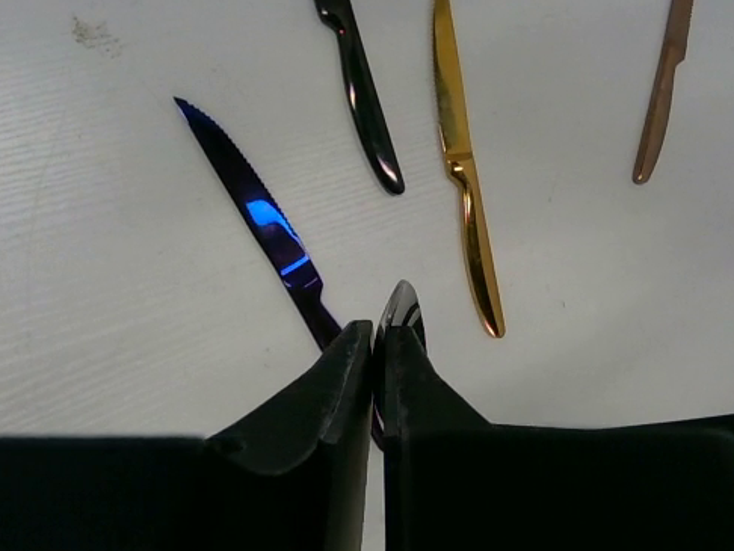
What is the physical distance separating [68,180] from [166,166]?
1.67 inches

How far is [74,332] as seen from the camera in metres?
0.274

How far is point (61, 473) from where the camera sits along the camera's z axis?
0.034m

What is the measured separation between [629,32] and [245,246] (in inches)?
11.89

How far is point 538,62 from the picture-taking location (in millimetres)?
366

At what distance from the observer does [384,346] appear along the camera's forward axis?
12.5 centimetres

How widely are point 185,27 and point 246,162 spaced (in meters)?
0.070

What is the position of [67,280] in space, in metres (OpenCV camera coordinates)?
(-0.134, 0.002, 0.272)

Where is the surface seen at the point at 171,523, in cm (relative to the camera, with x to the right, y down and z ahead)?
(-1.0, 1.3, 3.2)

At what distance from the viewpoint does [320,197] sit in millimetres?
315

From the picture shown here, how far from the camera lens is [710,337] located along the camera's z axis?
0.427m

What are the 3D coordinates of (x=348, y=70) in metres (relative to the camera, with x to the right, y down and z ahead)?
(-0.010, -0.110, 0.316)

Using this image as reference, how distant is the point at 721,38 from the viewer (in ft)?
1.408

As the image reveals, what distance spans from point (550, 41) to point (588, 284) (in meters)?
0.160

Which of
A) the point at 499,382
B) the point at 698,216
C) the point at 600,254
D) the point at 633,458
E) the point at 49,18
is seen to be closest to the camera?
the point at 633,458

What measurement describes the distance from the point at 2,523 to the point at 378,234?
11.74 inches

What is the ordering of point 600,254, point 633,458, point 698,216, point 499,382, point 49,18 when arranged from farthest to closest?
point 698,216
point 600,254
point 499,382
point 49,18
point 633,458

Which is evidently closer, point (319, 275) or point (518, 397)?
point (319, 275)

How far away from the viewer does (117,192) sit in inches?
11.00

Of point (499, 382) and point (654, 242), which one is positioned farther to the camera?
point (654, 242)

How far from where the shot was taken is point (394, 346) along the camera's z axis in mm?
122

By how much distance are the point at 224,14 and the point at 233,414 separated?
0.655 feet

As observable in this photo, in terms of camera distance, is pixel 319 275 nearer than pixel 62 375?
No
